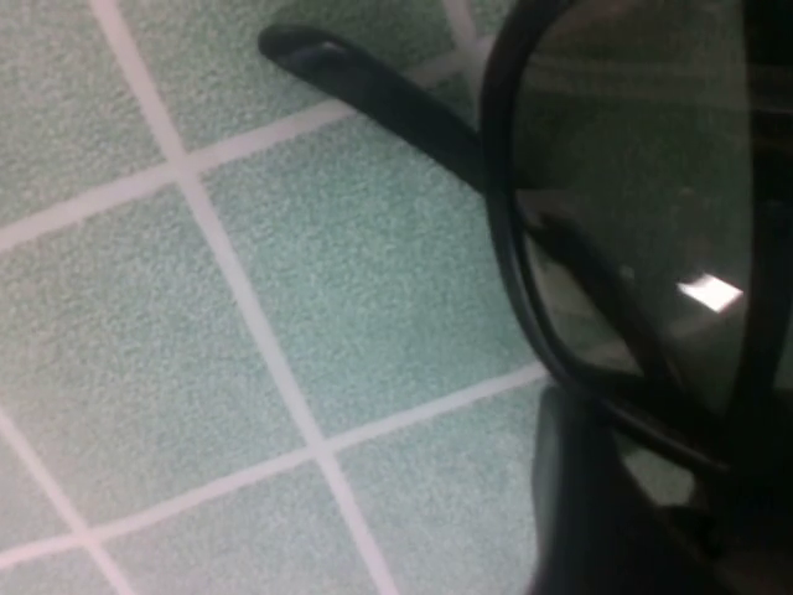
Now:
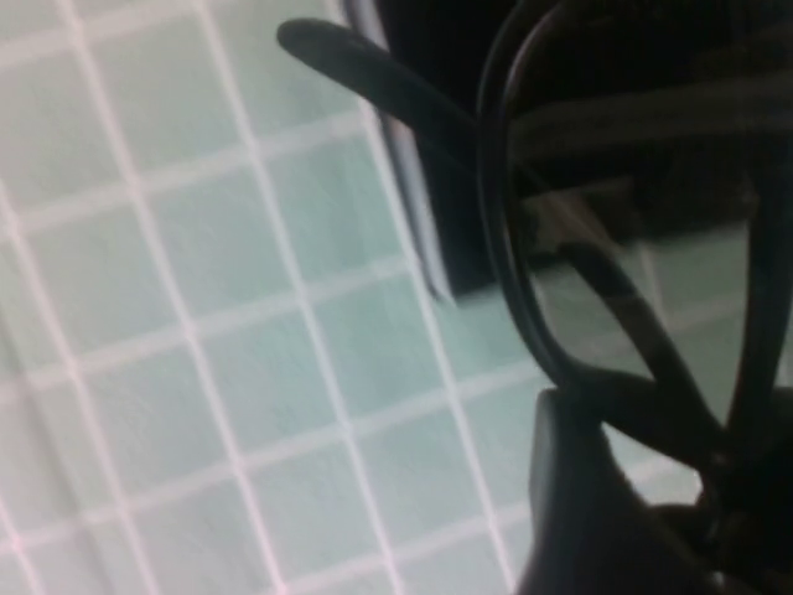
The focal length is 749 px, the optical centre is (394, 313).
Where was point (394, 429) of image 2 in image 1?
[54, 278]
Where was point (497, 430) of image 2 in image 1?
[317, 265]
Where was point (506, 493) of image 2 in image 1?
[355, 401]
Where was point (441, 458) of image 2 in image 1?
[189, 336]
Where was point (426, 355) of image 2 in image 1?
[91, 78]
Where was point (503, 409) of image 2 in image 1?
[325, 213]
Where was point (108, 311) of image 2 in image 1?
out of view
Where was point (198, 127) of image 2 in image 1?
out of view
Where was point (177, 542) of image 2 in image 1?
out of view
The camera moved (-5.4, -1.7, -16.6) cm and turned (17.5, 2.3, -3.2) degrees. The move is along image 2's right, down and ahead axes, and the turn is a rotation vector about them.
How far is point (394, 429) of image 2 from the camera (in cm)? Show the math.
Same point in image 1: (54, 278)
Lens distortion: small
Corrected for the turn = (54, 278) rotated by (-17.5, -2.3, 3.2) degrees = (2, 492)
Parallax in x = 2 - 394 = -392 px
Pixels from centre = 2 - 394 = -392 px
Depth = (focal length · move right - pixels from centre · move ahead) / parallax = (749 · (-5.4) - (-392) · (-16.6)) / (-392) = (-4044.6 - 6507.2) / (-392) = -10551.8 / (-392) = 26.9 cm
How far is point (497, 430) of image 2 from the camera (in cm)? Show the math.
Same point in image 1: (317, 265)
Lens distortion: small
Corrected for the turn = (317, 265) rotated by (-17.5, -2.3, 3.2) degrees = (280, 492)
Parallax in x = 280 - 497 = -217 px
Pixels from centre = 280 - 394 = -114 px
Depth = (focal length · move right - pixels from centre · move ahead) / parallax = (749 · (-5.4) - (-114) · (-16.6)) / (-217) = (-4044.6 - 1892.4) / (-217) = -5937 / (-217) = 27.4 cm
